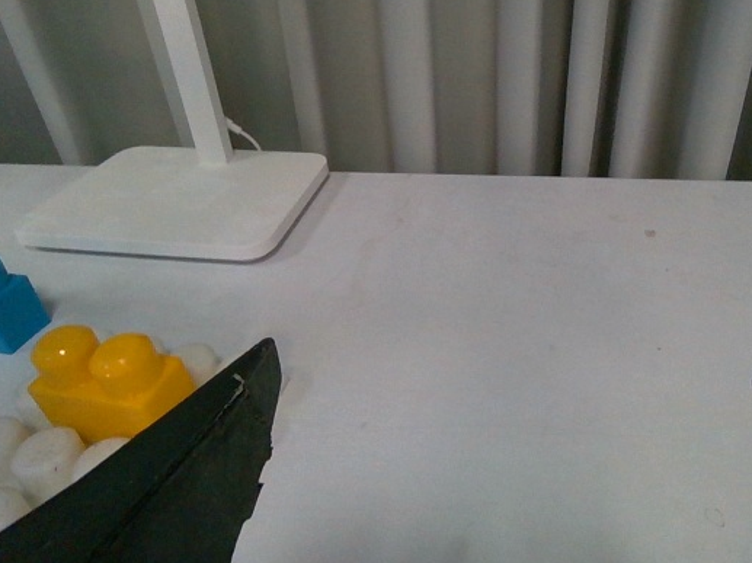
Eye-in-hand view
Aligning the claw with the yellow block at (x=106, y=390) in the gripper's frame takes 16.4 cm to the left and 12.1 cm down.
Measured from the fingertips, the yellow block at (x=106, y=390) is 23.0 cm away.
